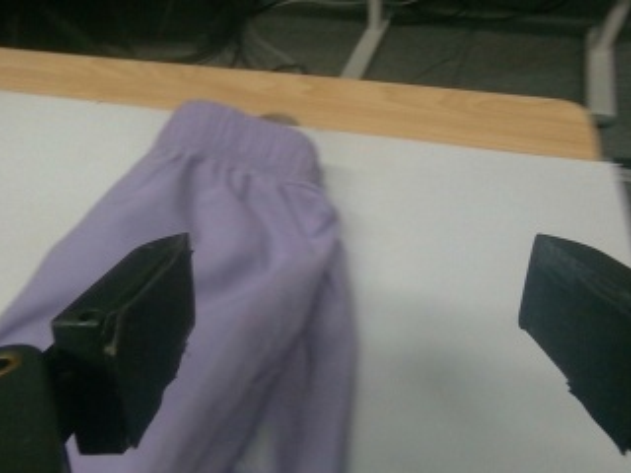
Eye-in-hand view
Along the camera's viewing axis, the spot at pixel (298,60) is 1541 millimetres out.
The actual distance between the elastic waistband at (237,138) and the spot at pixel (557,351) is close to 259 millimetres.
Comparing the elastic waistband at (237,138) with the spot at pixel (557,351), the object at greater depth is the elastic waistband at (237,138).
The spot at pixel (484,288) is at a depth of 233 millimetres.
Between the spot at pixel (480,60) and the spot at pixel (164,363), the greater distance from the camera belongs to the spot at pixel (480,60).
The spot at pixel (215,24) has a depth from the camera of 1549 millimetres.
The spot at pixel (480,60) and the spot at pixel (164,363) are 1611 millimetres apart.
